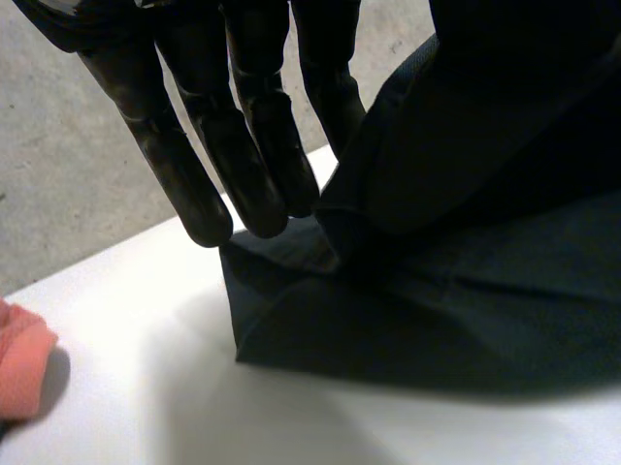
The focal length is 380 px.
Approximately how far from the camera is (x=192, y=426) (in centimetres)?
13.0

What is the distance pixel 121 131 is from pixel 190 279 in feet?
0.988

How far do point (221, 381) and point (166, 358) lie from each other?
0.042 m

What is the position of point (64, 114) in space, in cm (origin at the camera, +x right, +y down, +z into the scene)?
(-28.2, -13.8, 43.1)

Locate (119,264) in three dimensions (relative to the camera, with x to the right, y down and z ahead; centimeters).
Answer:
(-18.5, 2.8, 36.5)

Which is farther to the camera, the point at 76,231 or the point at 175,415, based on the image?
the point at 76,231

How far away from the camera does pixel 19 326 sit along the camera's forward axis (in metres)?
0.182

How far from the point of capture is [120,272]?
338mm

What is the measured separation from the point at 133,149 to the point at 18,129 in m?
0.115

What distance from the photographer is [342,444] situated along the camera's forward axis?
4.19 inches

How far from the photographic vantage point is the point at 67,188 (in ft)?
1.450

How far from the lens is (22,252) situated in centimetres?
42.7

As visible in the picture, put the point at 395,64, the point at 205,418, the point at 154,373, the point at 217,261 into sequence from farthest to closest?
the point at 395,64 → the point at 217,261 → the point at 154,373 → the point at 205,418

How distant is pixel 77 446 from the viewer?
0.139 m

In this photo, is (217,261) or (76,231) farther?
(76,231)

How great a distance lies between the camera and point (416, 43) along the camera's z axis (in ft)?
2.292

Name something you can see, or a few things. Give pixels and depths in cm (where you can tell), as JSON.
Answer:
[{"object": "shorts", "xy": [437, 310]}, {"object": "orange cloth", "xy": [19, 358], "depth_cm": 15.7}]

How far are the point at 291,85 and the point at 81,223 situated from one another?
348 mm
